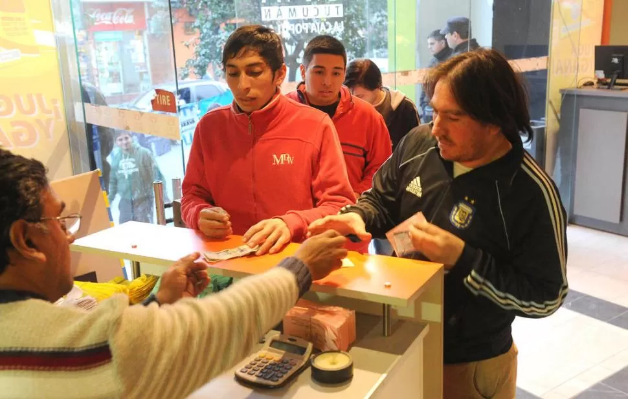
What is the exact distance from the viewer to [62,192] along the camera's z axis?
290 centimetres

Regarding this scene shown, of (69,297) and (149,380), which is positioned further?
(69,297)

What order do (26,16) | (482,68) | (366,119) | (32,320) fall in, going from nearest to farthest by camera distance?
(32,320)
(482,68)
(366,119)
(26,16)

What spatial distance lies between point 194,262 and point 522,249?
824mm

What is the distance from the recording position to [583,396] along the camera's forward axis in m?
3.18

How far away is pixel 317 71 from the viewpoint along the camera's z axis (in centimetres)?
309

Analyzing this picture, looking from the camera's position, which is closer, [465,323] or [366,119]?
[465,323]

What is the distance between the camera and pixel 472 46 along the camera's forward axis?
5.58 meters

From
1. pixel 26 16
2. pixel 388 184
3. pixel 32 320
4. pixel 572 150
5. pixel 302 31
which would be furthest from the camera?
pixel 572 150

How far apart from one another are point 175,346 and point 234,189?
43.2 inches

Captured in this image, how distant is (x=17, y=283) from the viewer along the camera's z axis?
111cm

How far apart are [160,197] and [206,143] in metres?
0.96

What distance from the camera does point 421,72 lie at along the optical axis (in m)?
5.29

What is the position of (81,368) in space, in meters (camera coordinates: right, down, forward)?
(-0.38, 0.28, 1.03)

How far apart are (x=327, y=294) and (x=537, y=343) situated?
2.39 meters

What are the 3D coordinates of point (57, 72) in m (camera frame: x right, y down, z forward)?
(-1.61, -0.79, 3.92)

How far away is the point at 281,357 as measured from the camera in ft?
5.04

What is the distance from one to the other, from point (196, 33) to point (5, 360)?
342 centimetres

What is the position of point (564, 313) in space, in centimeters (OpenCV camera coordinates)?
(166, 75, 414)

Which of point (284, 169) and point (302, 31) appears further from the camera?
point (302, 31)

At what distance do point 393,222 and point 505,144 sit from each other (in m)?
0.44

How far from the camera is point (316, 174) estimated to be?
2154 millimetres

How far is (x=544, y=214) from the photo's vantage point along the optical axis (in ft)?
4.98
